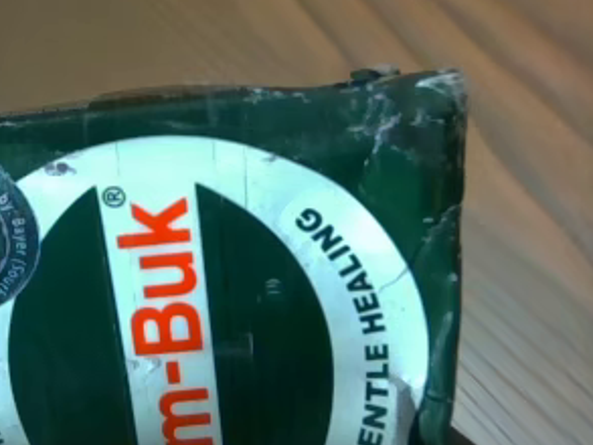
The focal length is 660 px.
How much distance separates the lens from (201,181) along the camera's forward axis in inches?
2.66

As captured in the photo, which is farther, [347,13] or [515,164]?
[347,13]

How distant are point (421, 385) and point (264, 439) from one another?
18 millimetres

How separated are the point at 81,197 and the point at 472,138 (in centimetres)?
14.2

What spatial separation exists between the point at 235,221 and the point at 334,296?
0.013 meters

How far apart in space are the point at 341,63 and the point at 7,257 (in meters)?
0.161

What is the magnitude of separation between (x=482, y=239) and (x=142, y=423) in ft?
0.431

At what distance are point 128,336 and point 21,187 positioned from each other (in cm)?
2.0

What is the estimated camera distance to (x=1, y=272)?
2.57 inches

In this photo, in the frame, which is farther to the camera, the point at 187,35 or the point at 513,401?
the point at 187,35

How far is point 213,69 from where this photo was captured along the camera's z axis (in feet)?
0.774

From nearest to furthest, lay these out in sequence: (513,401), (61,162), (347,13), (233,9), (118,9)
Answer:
(61,162), (513,401), (347,13), (233,9), (118,9)

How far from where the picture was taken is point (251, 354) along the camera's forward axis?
0.072 metres

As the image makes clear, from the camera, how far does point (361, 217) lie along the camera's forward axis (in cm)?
7.1

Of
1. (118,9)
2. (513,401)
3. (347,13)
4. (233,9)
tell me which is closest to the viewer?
(513,401)

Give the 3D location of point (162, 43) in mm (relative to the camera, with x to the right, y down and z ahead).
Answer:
(-52, -70, 250)

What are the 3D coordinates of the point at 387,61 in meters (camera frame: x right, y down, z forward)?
(0.026, -0.048, 0.203)

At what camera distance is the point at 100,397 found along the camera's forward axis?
6.9 centimetres

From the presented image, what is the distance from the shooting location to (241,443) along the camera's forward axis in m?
0.073

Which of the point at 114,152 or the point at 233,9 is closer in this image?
the point at 114,152

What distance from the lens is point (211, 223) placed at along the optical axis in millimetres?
68

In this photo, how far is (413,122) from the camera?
7.1cm

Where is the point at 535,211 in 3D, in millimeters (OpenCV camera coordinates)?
(58, -3, 179)
